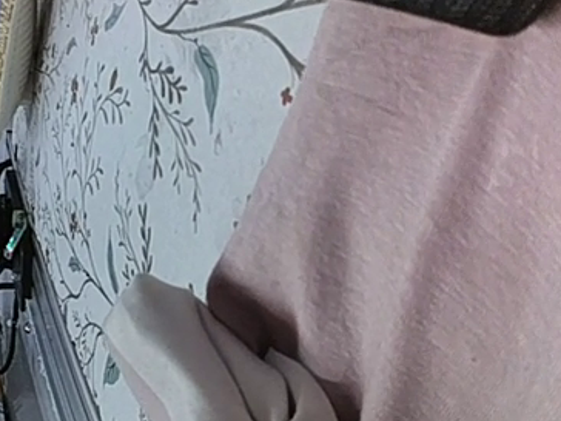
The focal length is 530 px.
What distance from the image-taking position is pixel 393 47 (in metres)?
0.075

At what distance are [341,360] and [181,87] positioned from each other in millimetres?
100

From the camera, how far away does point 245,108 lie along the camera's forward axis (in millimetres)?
120

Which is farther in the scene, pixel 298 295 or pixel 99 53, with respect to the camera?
pixel 99 53

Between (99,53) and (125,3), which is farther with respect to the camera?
(99,53)

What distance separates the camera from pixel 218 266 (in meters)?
0.111

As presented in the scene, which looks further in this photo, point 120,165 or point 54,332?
point 54,332

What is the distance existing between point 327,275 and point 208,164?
61 millimetres

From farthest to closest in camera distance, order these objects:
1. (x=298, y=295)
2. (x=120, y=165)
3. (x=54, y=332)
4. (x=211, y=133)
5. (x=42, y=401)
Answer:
(x=42, y=401)
(x=54, y=332)
(x=120, y=165)
(x=211, y=133)
(x=298, y=295)

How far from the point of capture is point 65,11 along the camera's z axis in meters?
0.321

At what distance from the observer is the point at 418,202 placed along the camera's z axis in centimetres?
7.0

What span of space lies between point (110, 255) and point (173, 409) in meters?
0.137

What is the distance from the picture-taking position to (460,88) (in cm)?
6.4

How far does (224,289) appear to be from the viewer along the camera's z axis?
0.108 m

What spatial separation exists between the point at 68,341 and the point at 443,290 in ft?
0.904

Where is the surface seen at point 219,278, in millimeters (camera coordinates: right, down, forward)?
(-13, 14, 109)

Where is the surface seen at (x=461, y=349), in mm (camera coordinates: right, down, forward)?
(24, 18, 64)

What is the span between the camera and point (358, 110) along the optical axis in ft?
0.265

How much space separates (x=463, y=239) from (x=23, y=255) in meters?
0.413

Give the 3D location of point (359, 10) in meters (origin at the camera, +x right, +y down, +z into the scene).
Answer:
(0.013, -0.033, 0.081)

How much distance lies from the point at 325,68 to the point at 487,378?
56 mm

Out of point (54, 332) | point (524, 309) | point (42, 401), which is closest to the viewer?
point (524, 309)

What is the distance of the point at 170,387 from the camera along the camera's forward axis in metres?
0.085
